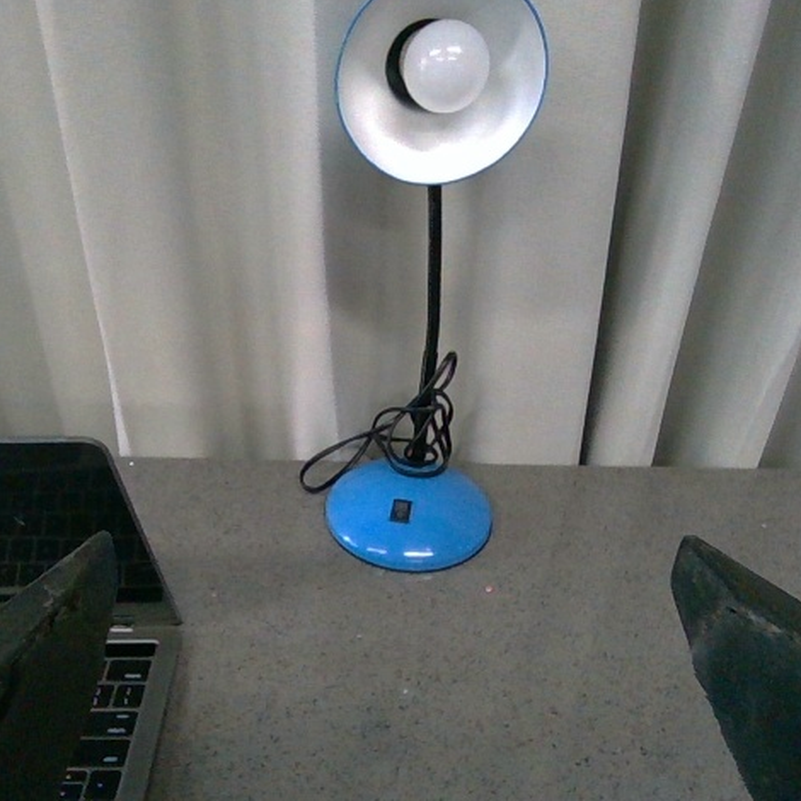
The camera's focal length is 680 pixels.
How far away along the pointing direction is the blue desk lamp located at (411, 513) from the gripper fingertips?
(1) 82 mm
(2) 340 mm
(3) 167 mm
(2) 340 mm
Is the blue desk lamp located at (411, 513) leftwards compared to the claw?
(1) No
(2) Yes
(1) No
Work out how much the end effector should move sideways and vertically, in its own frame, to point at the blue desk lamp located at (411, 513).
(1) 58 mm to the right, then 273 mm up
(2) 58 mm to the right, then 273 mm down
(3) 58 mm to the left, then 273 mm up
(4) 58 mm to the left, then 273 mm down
(2) 58 mm to the right, then 273 mm down
